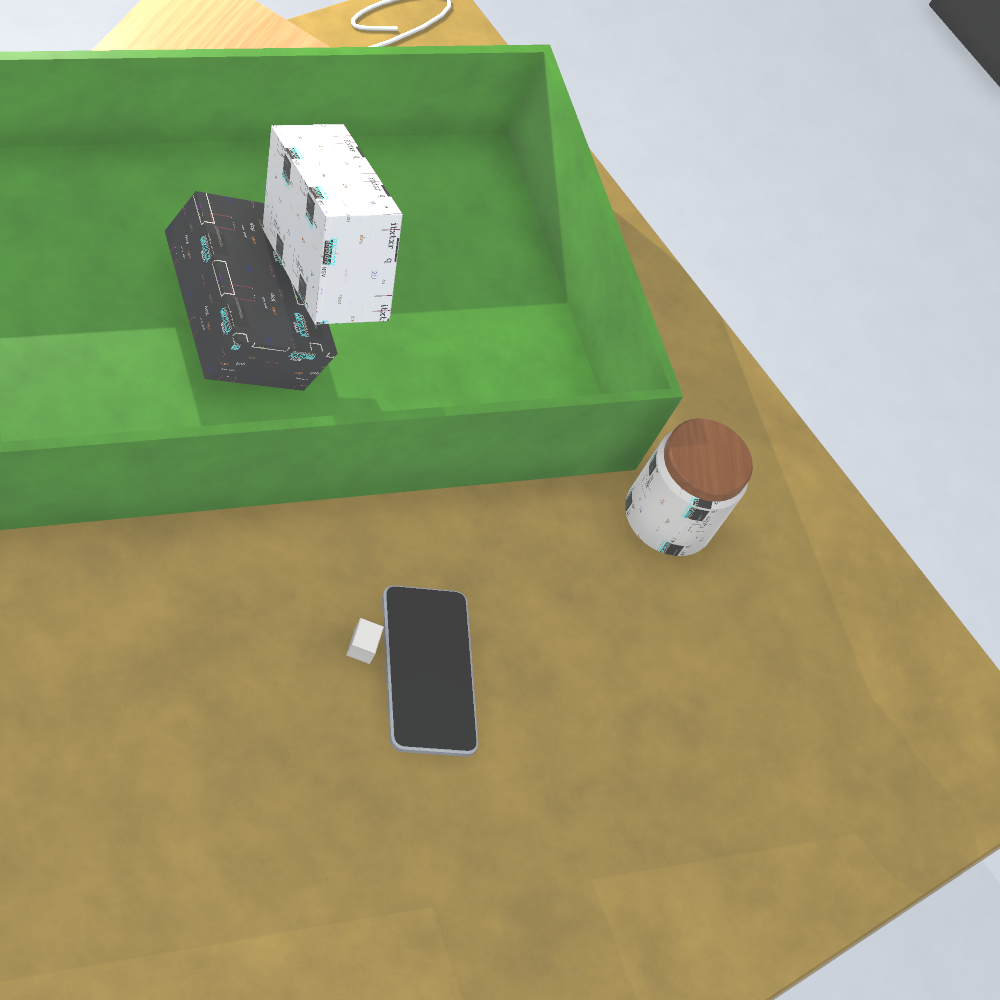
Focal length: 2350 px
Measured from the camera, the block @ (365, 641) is 1.93 meters away.
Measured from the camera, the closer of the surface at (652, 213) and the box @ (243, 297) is the box @ (243, 297).
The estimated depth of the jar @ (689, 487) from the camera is 2.01 meters.
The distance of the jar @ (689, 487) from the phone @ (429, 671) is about 0.28 meters.
